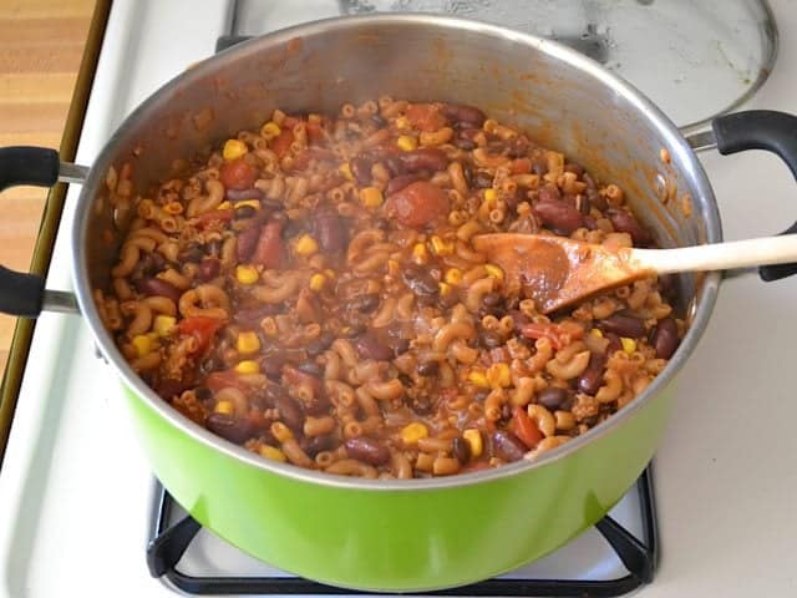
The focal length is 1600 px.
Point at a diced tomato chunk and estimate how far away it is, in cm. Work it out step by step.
Location: (419, 204)
Edges: (387, 208), (447, 201)
Apparent size = sqrt((447 - 387)**2 + (208 - 201)**2) = 60 px
True size ~ 2.6 cm
Depth = focal length * true size / apparent size = 1600 * 2.6 / 60 = 69.3 cm
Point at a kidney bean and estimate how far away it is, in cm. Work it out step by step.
Location: (623, 325)
Edges: (597, 323), (644, 329)
Apparent size = sqrt((644 - 597)**2 + (329 - 323)**2) = 47 px
True size ~ 2.0 cm
Depth = focal length * true size / apparent size = 1600 * 2.0 / 47 = 68.1 cm
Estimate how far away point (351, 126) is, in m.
0.725
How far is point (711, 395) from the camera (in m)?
0.668
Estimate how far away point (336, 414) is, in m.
0.629
